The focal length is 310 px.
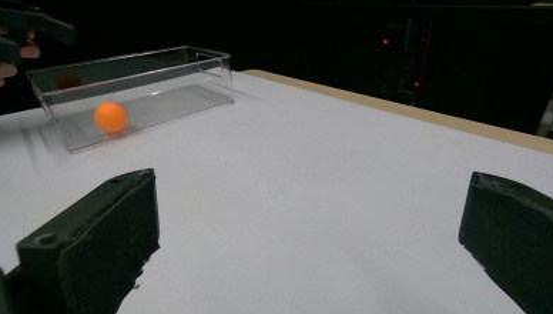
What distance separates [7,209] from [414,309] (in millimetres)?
361

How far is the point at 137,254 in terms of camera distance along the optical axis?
0.077 m

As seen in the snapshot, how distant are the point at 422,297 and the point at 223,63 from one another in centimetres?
41.2

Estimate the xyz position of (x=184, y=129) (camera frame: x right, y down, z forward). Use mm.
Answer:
(-131, -40, 442)

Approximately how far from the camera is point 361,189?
0.295 m

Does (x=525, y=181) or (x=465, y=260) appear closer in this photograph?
(x=465, y=260)

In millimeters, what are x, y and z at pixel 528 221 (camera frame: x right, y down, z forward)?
(59, 15, 72)

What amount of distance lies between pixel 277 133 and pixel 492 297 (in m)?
0.287

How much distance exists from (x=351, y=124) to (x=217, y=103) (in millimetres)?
221

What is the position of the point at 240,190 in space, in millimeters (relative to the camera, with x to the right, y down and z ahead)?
(-35, 33, 304)

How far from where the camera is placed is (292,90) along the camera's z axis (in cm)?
57.1

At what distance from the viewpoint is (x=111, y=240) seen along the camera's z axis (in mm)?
66

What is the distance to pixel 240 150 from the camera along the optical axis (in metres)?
0.377

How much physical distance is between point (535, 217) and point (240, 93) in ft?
1.745

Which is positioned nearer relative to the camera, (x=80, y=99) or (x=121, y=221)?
(x=121, y=221)

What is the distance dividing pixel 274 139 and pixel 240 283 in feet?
0.718

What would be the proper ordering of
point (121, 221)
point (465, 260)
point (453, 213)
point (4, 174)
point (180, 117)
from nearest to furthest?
point (121, 221) < point (465, 260) < point (453, 213) < point (4, 174) < point (180, 117)

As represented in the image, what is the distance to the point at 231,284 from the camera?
209 mm

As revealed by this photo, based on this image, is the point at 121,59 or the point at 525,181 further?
the point at 121,59

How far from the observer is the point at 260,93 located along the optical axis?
1.850 feet

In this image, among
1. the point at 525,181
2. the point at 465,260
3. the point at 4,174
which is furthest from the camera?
the point at 4,174

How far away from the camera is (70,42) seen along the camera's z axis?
0.420 m

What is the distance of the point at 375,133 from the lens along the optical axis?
1.312 feet
